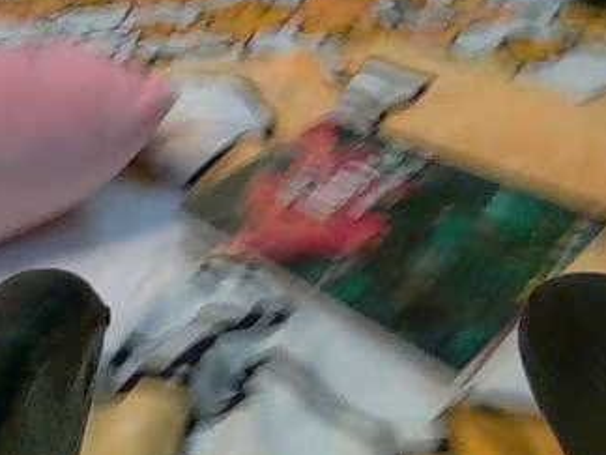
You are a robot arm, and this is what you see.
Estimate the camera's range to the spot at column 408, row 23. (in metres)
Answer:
0.902 m
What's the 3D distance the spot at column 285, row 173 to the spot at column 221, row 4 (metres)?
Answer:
0.632 m
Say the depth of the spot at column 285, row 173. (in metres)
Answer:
0.486 m
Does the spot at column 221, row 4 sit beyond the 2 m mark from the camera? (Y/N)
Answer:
N
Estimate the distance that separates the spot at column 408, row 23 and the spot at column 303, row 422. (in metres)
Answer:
0.676 m
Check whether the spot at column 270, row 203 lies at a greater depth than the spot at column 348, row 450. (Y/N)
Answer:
Y
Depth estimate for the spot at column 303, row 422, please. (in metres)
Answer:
0.318 m
